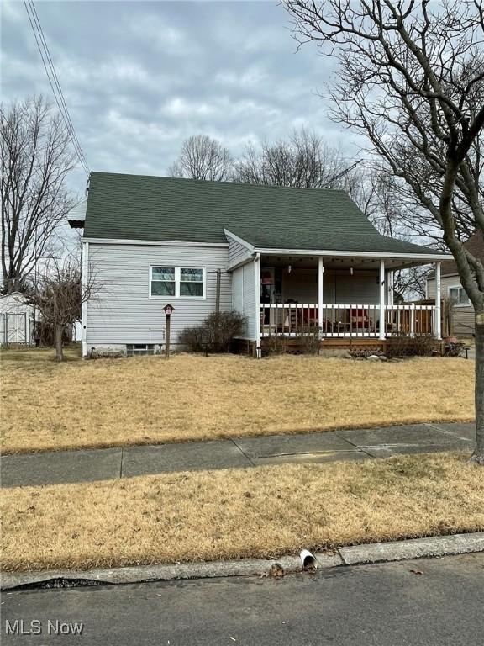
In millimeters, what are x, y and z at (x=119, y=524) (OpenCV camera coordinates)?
(-1007, 1658, 4004)

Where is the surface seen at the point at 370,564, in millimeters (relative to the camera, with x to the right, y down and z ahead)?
(969, 1826, 3674)

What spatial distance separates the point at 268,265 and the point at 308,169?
78.5 ft

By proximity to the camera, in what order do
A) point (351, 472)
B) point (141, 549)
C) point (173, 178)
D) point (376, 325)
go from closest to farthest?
1. point (141, 549)
2. point (351, 472)
3. point (376, 325)
4. point (173, 178)

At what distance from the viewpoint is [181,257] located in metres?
15.9

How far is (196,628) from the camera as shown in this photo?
285cm

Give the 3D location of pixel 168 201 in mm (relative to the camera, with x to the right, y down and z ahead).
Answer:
(-2718, -4489, 17969)

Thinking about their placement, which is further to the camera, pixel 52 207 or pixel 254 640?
pixel 52 207

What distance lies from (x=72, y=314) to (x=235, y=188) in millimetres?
9101

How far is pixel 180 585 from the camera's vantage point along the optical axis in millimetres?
3359

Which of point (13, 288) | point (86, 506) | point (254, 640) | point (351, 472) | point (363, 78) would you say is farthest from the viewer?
point (13, 288)

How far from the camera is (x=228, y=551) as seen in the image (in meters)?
3.62

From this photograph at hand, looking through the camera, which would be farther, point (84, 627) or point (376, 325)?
point (376, 325)

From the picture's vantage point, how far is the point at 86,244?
1491cm

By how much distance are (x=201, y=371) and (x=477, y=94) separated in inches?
297

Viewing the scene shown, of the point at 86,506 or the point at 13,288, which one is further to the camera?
the point at 13,288

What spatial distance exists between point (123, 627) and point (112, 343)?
13.0 meters

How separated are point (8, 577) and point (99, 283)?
40.6 ft

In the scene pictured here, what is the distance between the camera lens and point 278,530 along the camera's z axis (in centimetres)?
390

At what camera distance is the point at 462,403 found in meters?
9.26

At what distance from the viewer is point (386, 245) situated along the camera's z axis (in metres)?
15.2

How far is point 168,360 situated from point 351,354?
508 cm

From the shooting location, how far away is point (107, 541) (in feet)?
12.3
